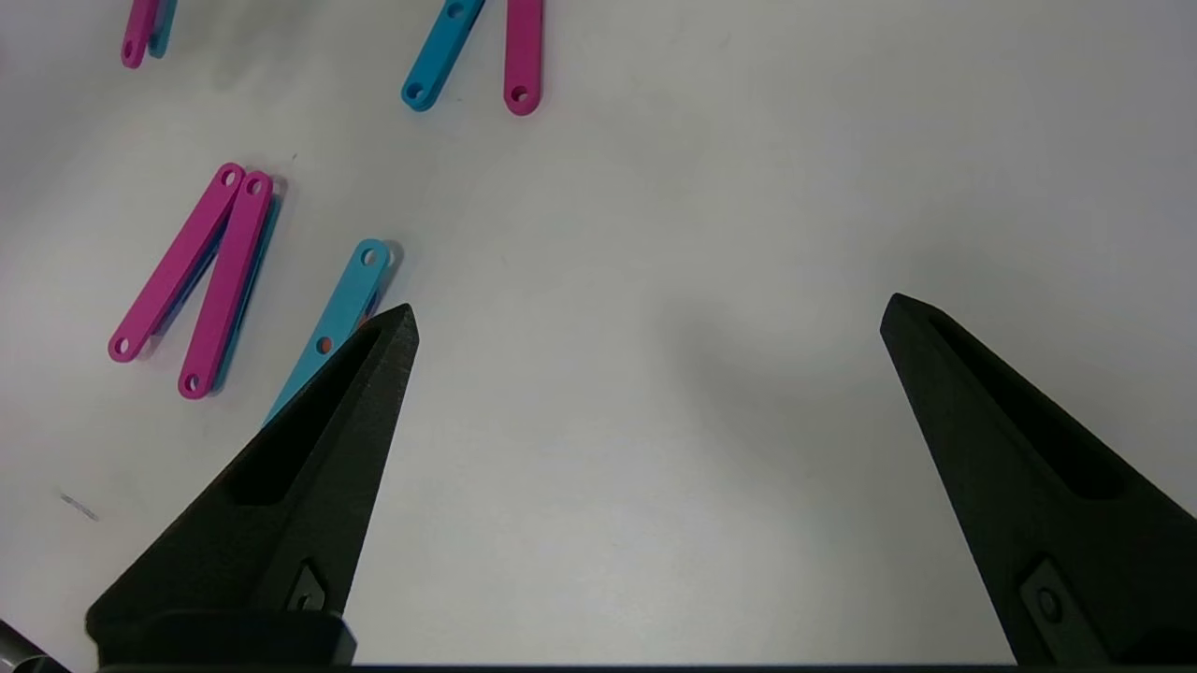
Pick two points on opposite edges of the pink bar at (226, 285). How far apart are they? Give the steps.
Physical size ≈ 12.8 cm
Edges: (191, 398), (262, 173)
Apparent size = √((262 − 191)² + (398 − 173)²) = 236 px
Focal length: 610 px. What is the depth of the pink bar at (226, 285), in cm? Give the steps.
Distance = focal length × physical size ÷ apparent size = 610 × 12.8 ÷ 236 = 33.1 cm
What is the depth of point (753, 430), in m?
0.257
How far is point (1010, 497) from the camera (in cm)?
8.4
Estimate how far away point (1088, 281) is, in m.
0.238
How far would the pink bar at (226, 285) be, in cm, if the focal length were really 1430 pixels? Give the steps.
Distance = focal length × physical size ÷ apparent size = 1430 × 12.8 ÷ 236 = 77.6 cm
